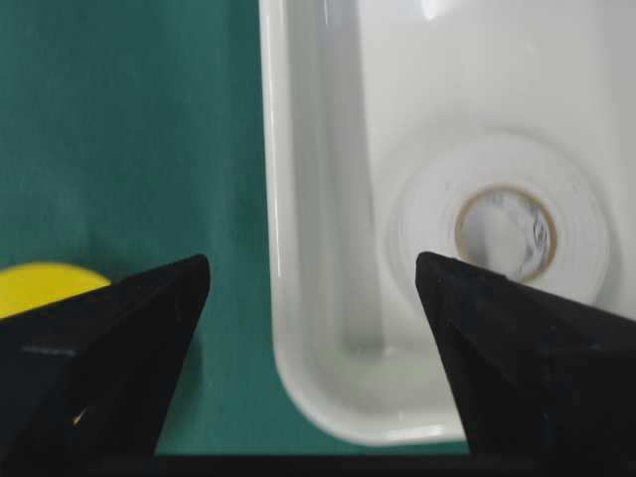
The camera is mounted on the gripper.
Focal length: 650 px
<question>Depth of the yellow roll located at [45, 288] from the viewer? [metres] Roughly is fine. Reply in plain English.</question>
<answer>The distance between the lens and the yellow roll located at [45, 288] is 0.21 m.</answer>
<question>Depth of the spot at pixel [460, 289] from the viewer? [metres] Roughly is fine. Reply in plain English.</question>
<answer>The distance between the lens and the spot at pixel [460, 289] is 0.12 m.</answer>
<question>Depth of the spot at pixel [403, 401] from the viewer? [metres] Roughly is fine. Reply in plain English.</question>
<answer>The distance between the lens and the spot at pixel [403, 401] is 0.20 m.</answer>
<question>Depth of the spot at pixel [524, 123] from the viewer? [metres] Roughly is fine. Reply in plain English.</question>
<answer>The distance between the lens and the spot at pixel [524, 123] is 0.26 m.</answer>
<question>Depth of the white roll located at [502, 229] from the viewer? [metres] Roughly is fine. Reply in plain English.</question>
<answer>The distance between the lens and the white roll located at [502, 229] is 0.25 m.</answer>
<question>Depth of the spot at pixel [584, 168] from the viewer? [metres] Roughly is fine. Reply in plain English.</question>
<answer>The distance between the lens and the spot at pixel [584, 168] is 0.26 m.</answer>
